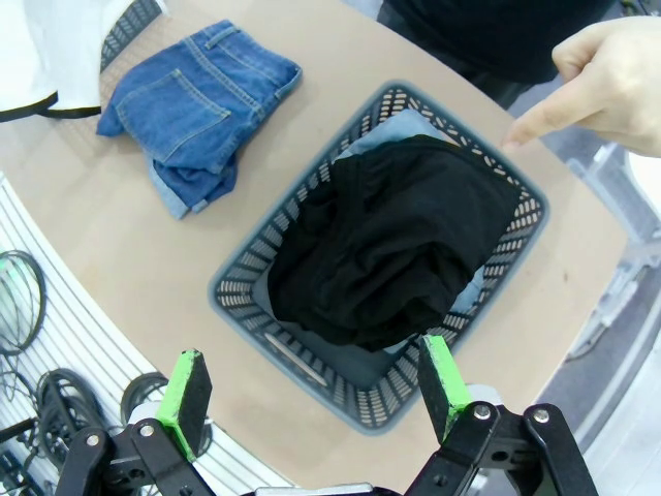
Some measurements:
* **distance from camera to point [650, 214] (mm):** 1334
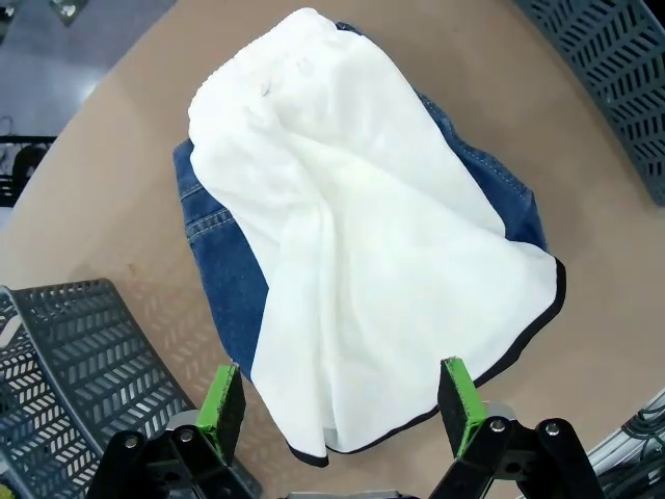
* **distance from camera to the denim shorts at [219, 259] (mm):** 277
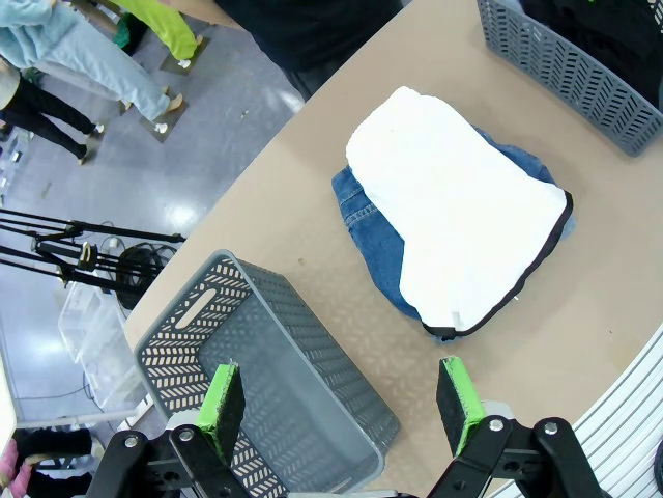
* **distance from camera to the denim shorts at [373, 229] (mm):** 460
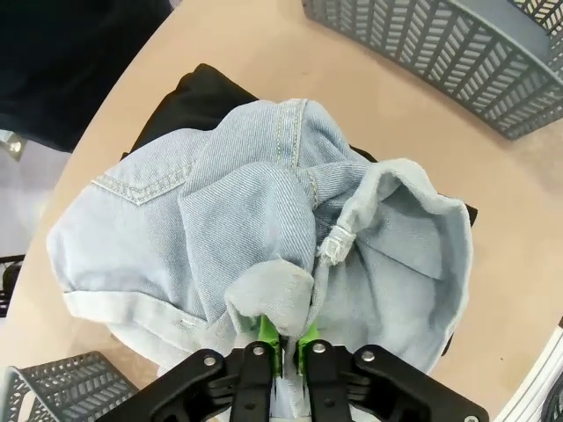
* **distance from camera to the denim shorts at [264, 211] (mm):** 138
